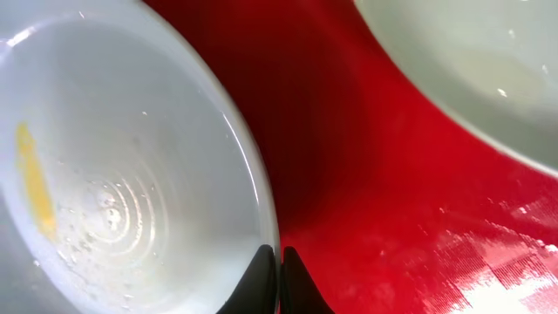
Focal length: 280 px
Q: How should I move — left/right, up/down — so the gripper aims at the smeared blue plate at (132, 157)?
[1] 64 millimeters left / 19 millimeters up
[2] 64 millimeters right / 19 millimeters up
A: [1] 64 millimeters left / 19 millimeters up
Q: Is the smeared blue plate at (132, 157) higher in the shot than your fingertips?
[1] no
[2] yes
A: [2] yes
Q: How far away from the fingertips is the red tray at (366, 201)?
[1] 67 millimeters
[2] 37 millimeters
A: [2] 37 millimeters
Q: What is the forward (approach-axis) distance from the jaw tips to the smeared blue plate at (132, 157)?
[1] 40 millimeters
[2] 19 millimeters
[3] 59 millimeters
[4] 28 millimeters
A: [1] 40 millimeters
